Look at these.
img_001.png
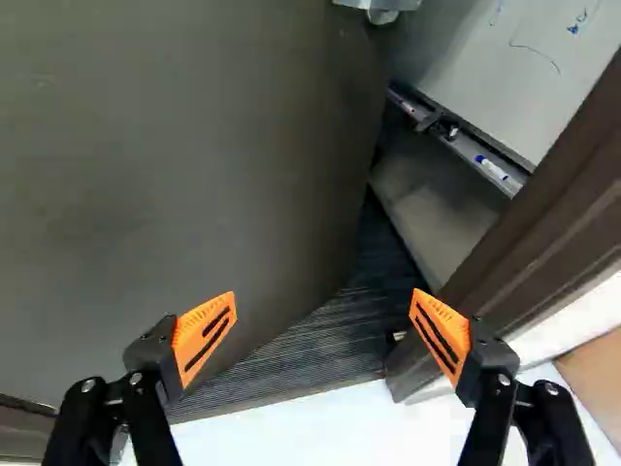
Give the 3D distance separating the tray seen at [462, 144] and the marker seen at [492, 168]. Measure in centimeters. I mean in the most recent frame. 15.6cm
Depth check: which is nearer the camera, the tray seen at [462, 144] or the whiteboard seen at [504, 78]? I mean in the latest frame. the whiteboard
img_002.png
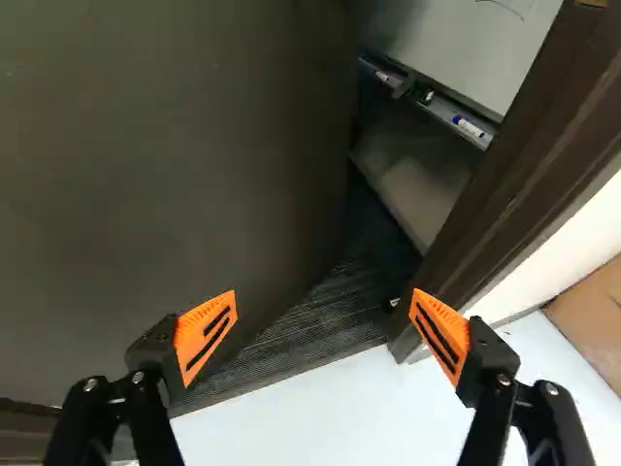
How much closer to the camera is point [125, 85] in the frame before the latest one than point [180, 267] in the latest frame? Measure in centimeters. 24.3cm
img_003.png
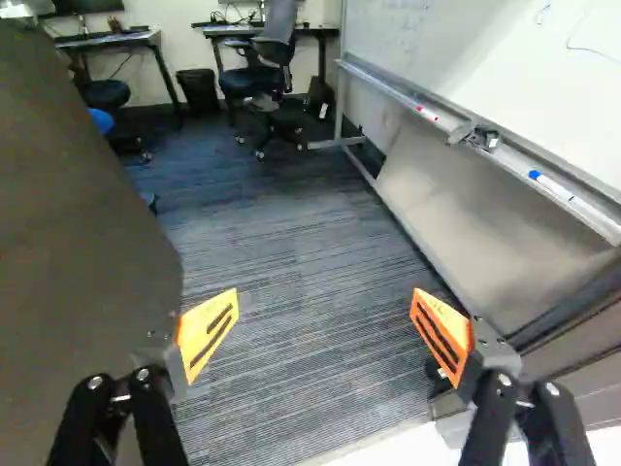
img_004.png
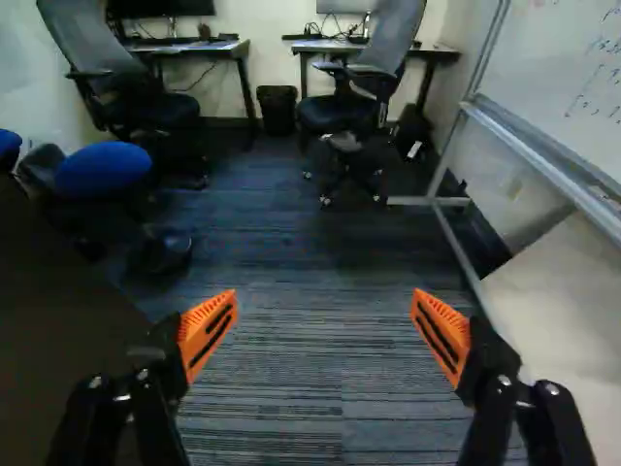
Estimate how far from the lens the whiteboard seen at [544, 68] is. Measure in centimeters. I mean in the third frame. 55.3cm
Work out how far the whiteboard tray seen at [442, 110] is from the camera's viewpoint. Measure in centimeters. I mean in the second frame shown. 75.7cm
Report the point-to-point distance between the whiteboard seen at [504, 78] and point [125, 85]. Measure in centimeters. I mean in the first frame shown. 86.7cm
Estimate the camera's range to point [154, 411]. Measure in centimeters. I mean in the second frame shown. 8.9cm
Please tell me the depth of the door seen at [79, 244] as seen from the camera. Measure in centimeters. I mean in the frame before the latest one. 53.8cm
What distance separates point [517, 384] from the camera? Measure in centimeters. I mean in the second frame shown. 10.2cm
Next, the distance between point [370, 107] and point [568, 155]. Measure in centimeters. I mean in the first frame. 38.1cm
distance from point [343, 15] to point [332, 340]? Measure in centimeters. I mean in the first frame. 99.2cm
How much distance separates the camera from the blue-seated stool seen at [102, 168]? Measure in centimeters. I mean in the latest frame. 80.2cm
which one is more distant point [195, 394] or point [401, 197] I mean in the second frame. point [401, 197]
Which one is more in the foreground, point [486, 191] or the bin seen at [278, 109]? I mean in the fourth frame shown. point [486, 191]
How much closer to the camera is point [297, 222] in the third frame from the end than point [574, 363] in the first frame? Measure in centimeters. 15.5cm
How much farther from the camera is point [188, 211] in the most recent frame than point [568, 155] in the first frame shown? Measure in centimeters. 126.5cm
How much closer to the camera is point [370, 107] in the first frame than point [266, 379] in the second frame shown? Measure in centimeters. 33.5cm
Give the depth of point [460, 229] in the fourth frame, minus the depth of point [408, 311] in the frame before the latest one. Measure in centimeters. 38.7cm
